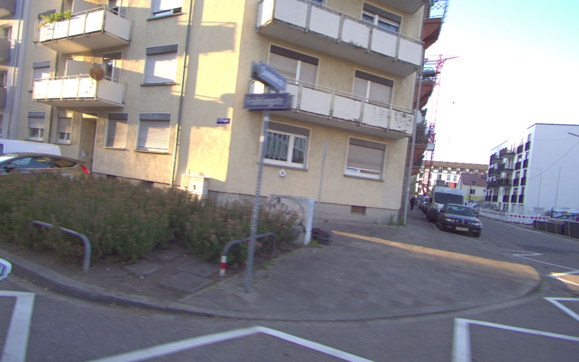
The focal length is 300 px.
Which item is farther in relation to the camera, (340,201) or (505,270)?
(340,201)

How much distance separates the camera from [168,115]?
1248cm

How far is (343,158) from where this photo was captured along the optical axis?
42.0 feet

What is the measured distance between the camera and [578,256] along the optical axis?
1172 cm

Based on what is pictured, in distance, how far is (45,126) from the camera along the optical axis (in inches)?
660

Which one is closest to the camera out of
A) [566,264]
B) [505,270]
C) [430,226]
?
[505,270]

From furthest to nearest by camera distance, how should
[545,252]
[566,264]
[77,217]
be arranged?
[545,252] → [566,264] → [77,217]

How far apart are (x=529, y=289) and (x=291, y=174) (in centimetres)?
806

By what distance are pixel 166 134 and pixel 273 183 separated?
512 centimetres

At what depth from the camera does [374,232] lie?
1089 centimetres

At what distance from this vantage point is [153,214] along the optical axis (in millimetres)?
5187

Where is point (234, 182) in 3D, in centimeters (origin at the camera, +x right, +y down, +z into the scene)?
(-211, -25, 1119)

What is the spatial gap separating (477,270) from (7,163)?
13.3 metres

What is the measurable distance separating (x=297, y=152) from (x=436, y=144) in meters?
50.6

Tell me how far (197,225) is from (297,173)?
7.17 metres

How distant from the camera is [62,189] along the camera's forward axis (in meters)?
7.34

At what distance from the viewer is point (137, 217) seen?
4.95m

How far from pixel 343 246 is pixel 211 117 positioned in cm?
713

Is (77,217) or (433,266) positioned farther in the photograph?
(433,266)

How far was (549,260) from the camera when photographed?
33.7ft

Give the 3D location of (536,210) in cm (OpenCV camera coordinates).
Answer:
(3270, 274, 3954)

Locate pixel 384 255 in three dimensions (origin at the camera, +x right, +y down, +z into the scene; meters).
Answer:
(2.29, 1.56, 7.29)
